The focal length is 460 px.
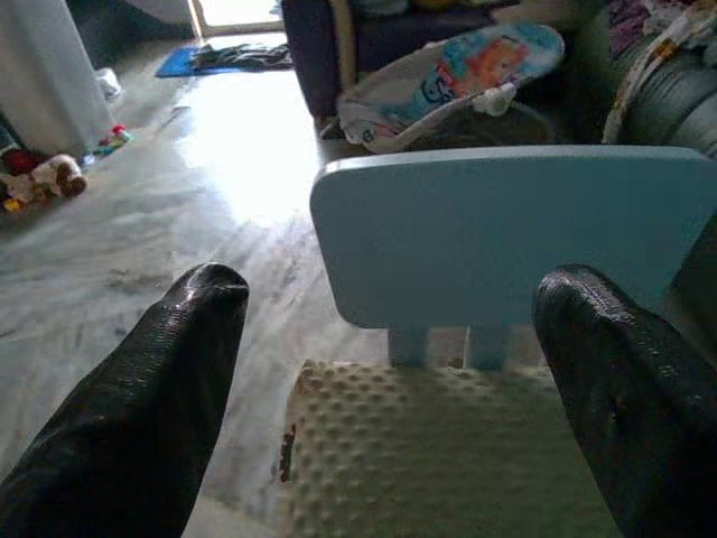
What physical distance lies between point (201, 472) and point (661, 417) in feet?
0.234

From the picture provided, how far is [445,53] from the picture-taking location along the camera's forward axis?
1445 millimetres

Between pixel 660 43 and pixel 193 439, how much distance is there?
1306 millimetres

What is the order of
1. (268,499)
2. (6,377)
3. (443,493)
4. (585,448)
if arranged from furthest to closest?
(6,377), (268,499), (443,493), (585,448)

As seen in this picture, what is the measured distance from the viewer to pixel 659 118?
1.003 meters

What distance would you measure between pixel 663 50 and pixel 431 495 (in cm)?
111.1

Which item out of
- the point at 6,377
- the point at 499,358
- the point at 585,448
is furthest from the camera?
the point at 6,377

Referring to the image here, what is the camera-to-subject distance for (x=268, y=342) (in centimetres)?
104.5

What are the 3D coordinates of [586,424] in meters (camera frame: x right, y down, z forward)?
(0.040, 0.028, 0.082)

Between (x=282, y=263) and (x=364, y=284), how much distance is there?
78.8 cm

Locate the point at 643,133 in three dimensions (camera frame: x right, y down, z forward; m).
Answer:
(0.639, -0.310, 1.051)

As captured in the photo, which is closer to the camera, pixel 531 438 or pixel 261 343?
pixel 531 438

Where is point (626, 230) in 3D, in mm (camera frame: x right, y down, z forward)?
(243, -36, 425)

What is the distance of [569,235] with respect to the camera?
0.428 meters

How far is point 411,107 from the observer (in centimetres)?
143.7

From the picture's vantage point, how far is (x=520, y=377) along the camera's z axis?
499 mm

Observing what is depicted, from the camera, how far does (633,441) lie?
0.222 ft

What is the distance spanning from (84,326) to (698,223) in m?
1.212

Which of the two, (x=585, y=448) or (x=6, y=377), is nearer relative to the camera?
(x=585, y=448)

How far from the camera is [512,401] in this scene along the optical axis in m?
0.472

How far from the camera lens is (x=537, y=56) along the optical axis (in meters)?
1.294

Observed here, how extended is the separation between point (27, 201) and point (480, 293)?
1582 mm

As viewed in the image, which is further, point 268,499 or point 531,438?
point 268,499
